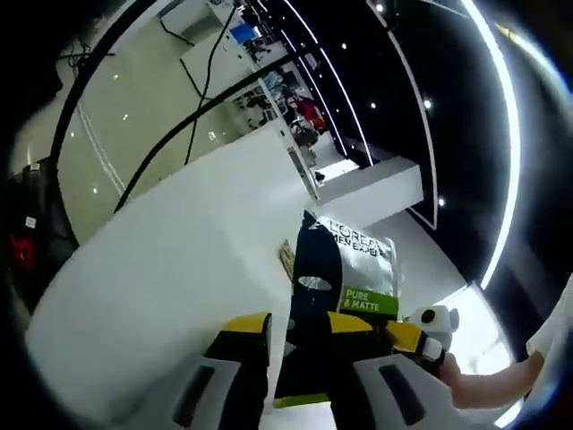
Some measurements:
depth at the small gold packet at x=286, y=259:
27 centimeters
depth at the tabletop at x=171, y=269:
8 centimeters
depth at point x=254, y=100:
331 centimeters
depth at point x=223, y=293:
12 centimeters
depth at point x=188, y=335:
7 centimeters
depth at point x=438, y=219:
272 centimeters
